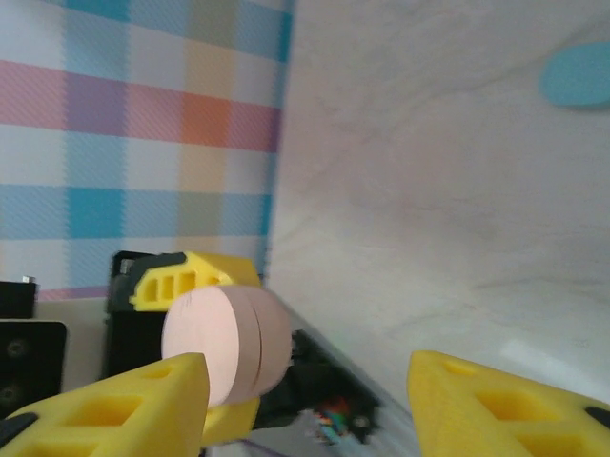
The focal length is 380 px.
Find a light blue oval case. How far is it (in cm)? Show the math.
Position in the image: (575, 80)
Edges: (574, 47), (574, 107)
Span in pixels = 107 - 47 = 60 px
True span ≈ 4.1 cm
Distance = focal length · true span / span in pixels = 380 · 4.1 / 60 = 26.0 cm
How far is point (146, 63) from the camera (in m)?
0.61
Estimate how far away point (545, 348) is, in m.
0.30
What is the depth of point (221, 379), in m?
0.12
